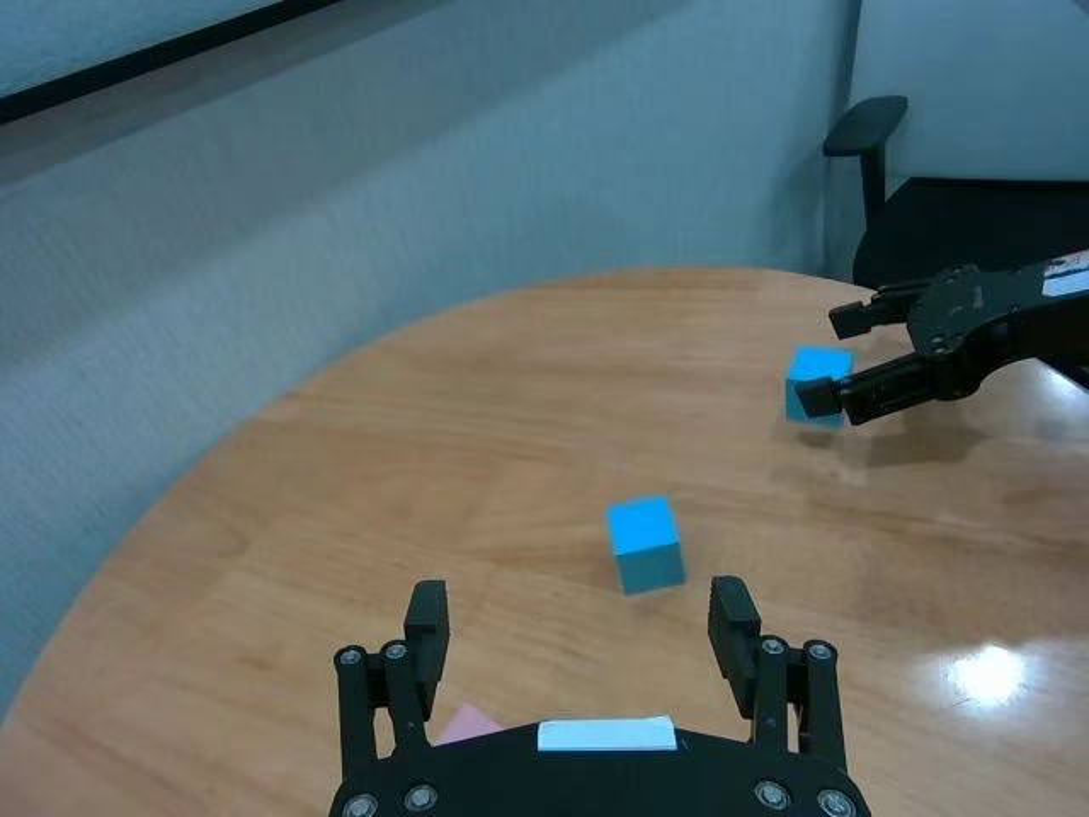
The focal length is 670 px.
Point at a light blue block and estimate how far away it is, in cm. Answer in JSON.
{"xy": [644, 535], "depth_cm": 30.4}
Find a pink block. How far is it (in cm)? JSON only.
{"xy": [467, 722], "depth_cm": 25.4}
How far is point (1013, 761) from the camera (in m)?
0.229
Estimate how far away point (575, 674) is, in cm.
29.3
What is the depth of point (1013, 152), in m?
1.114
